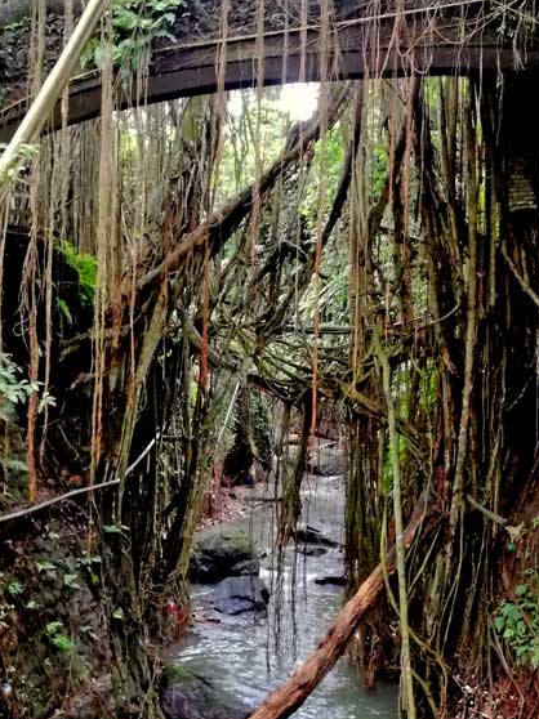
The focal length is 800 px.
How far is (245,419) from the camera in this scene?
5.23 m

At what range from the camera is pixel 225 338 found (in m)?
4.81

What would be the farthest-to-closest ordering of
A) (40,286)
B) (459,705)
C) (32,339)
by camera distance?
(459,705), (40,286), (32,339)

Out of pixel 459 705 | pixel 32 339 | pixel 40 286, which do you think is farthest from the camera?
pixel 459 705

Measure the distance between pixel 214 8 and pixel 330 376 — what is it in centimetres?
247

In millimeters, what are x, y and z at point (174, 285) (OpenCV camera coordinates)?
(-474, -378, 4074)

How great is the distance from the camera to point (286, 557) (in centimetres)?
748

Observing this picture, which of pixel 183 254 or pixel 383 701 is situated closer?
pixel 183 254

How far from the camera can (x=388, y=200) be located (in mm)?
4301

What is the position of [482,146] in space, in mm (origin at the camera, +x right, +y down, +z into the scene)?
(1194, -1196, 4364)

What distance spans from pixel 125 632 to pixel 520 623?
79.3 inches

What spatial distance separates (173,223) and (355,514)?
7.33 ft

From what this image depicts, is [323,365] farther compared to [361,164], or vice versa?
[323,365]

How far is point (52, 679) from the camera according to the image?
10.9 feet

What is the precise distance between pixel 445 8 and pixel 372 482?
9.42 feet

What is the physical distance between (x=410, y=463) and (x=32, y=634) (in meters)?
2.38

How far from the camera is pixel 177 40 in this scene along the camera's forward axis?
3024 mm

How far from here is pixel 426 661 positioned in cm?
455

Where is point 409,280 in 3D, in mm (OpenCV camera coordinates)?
(807, -459, 4568)

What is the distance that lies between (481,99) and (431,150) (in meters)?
0.40

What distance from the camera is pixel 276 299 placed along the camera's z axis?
466cm

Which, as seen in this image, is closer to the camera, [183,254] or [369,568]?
[183,254]

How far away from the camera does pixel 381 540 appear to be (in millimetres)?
4466
